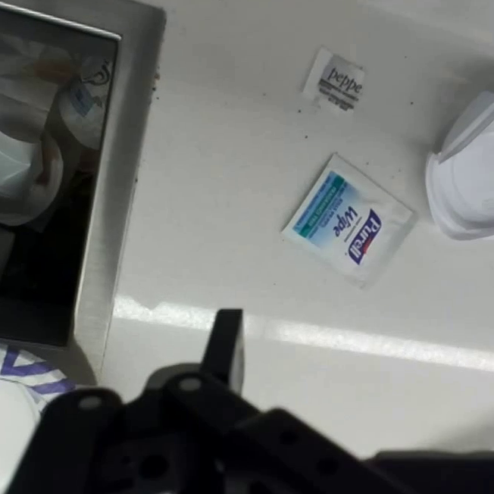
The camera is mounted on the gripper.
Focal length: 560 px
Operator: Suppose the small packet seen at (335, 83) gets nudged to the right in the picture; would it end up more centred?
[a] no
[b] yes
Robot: a
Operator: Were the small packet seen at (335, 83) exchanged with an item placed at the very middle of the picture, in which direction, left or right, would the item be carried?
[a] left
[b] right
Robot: b
